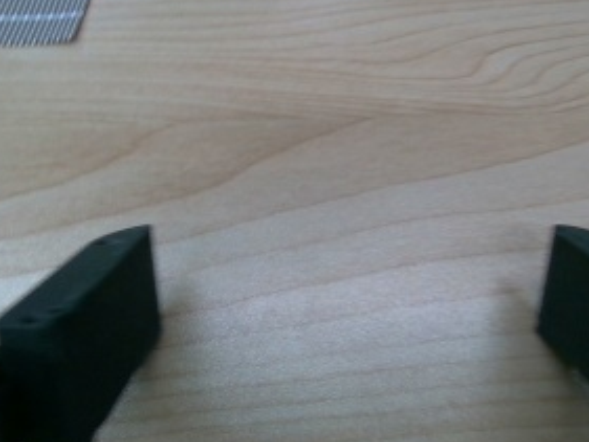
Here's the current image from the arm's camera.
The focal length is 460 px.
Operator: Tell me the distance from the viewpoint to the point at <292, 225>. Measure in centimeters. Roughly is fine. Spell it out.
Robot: eleven centimetres
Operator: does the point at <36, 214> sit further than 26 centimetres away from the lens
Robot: nope
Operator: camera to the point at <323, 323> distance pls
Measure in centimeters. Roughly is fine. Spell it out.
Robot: ten centimetres
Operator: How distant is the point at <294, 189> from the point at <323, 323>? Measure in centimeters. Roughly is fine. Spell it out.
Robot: four centimetres
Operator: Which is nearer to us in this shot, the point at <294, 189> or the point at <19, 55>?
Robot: the point at <294, 189>
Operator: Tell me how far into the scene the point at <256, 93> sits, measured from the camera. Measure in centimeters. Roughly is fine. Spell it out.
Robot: thirteen centimetres
